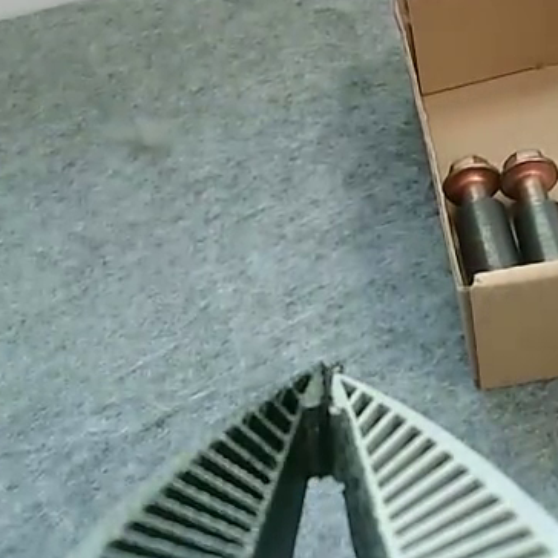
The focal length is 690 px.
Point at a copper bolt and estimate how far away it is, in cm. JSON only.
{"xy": [472, 177], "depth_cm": 24.3}
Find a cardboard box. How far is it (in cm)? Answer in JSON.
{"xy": [525, 46], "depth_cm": 28.5}
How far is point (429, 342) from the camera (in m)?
0.224
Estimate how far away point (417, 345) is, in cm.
22.5
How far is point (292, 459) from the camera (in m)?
0.110
